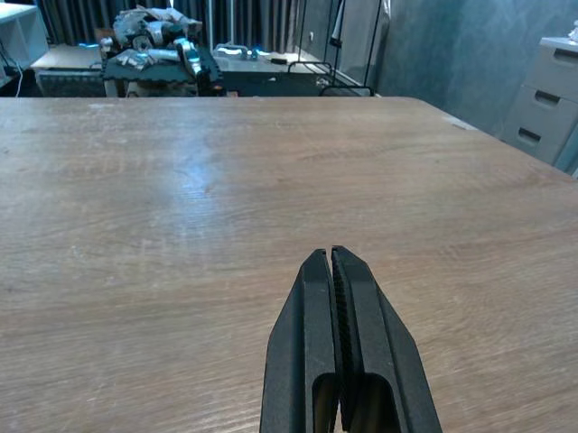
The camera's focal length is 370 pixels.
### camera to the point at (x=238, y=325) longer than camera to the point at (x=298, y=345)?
yes

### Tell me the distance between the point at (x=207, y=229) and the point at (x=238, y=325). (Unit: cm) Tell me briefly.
Around 9.5cm.

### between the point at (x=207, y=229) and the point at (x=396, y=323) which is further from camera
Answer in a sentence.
The point at (x=207, y=229) is more distant.

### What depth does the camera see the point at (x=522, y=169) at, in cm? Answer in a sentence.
It's 44.6cm away.

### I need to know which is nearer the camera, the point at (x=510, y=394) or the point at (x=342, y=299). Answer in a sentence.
It's the point at (x=342, y=299).

